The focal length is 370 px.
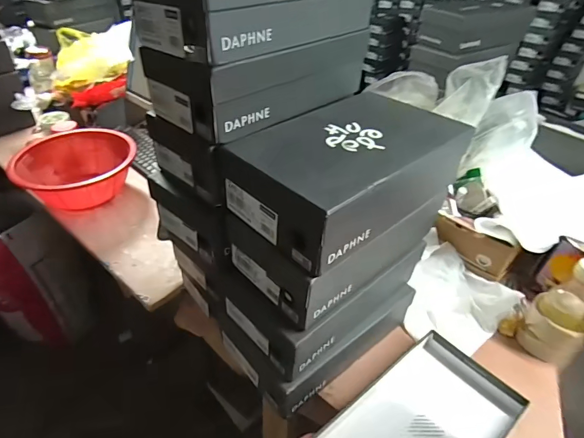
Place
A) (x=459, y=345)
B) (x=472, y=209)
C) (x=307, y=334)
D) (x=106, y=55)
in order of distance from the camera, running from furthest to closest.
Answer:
(x=106, y=55)
(x=472, y=209)
(x=459, y=345)
(x=307, y=334)

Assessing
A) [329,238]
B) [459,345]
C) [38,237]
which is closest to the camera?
[329,238]

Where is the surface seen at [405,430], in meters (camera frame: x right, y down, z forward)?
(0.166, 0.314, 0.569)

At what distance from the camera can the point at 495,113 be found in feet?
2.944

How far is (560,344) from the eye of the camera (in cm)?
63.2

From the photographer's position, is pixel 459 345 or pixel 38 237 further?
pixel 38 237

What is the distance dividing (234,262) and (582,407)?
1.450 feet

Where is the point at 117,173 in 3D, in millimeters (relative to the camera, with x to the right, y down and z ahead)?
(-451, -117, 921)

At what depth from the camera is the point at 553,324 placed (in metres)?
0.634

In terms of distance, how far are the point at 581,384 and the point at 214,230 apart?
1.558 ft

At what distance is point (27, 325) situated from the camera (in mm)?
1270

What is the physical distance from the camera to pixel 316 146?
0.462m

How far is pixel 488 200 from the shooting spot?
807mm

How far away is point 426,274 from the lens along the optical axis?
2.507 ft

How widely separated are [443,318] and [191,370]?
887 millimetres

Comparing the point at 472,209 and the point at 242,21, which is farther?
the point at 472,209

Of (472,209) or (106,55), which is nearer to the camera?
(472,209)

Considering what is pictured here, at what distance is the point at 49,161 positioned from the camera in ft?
3.227

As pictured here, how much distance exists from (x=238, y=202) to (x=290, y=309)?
153 millimetres

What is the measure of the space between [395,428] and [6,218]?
138.2 cm

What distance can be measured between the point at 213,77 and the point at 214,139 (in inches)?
2.99

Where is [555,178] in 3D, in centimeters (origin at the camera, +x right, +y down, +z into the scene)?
(56.9, -8.9, 86.0)

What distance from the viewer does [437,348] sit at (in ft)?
2.186
